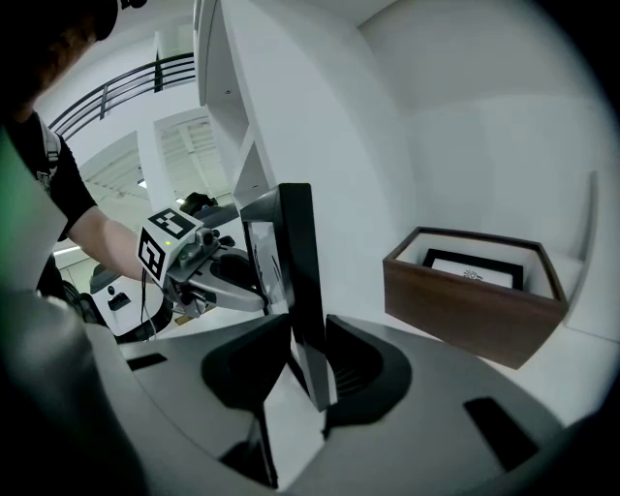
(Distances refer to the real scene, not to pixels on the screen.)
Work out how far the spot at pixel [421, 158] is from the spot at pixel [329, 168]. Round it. 20 cm.
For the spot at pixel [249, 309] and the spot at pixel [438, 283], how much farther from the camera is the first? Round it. 5 cm.
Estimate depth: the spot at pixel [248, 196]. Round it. 32 cm.
